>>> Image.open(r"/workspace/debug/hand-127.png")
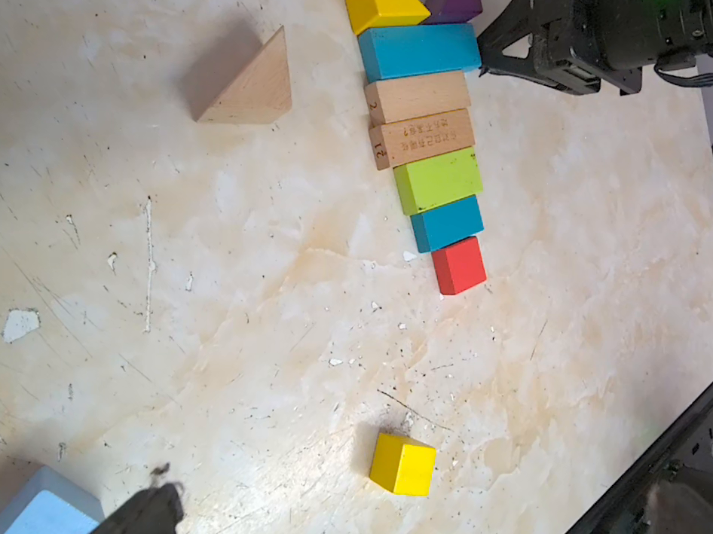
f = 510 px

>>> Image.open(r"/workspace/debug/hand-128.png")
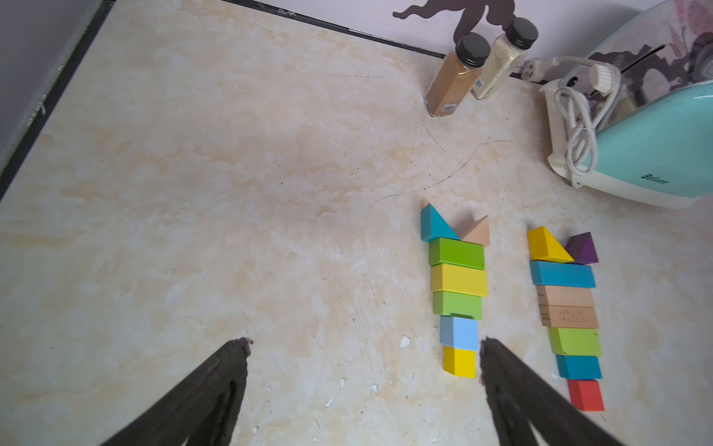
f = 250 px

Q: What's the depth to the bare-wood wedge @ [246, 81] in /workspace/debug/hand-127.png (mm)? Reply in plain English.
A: Judging by eye, the bare-wood wedge @ [246, 81] in /workspace/debug/hand-127.png is 240 mm from the camera.
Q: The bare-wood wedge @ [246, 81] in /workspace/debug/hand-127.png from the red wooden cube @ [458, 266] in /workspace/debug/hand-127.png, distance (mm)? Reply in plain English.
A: Between the bare-wood wedge @ [246, 81] in /workspace/debug/hand-127.png and the red wooden cube @ [458, 266] in /workspace/debug/hand-127.png, the distance is 167 mm.
